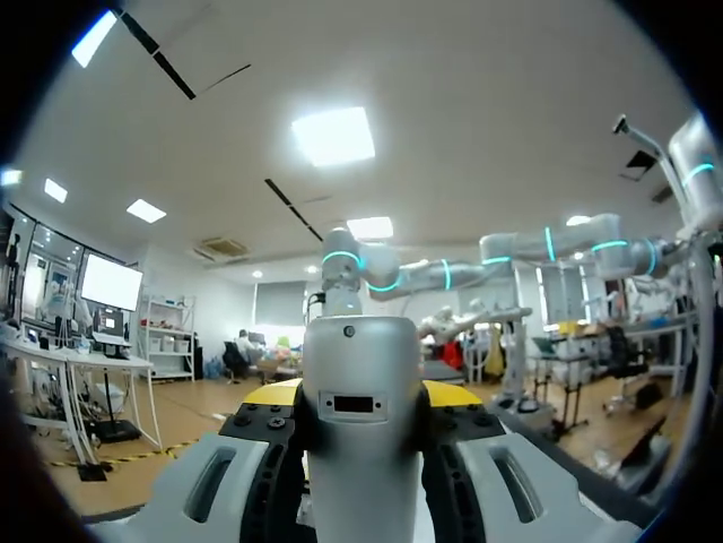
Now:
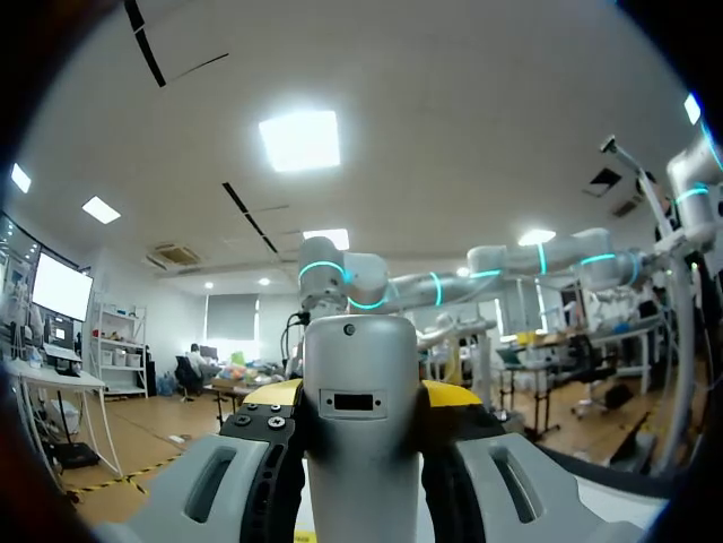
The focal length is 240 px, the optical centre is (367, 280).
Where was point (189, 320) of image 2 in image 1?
[238, 308]
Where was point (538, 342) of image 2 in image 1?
[578, 332]
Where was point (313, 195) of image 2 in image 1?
[352, 186]
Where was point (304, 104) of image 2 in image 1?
[332, 103]
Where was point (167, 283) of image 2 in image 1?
[216, 273]
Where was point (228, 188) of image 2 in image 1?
[270, 183]
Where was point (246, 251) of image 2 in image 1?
[293, 241]
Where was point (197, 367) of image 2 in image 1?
[244, 351]
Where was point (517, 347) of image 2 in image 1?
[558, 337]
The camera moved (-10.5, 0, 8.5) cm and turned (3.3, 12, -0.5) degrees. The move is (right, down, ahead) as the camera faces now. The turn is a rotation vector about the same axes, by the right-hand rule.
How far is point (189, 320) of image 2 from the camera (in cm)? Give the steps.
In image 1: (238, 308)
Lens distortion: too large to triangulate
Estimated depth: about 427.7 cm
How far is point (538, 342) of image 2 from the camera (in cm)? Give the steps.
In image 1: (578, 332)
Lens distortion: too large to triangulate
Estimated depth: about 347.6 cm
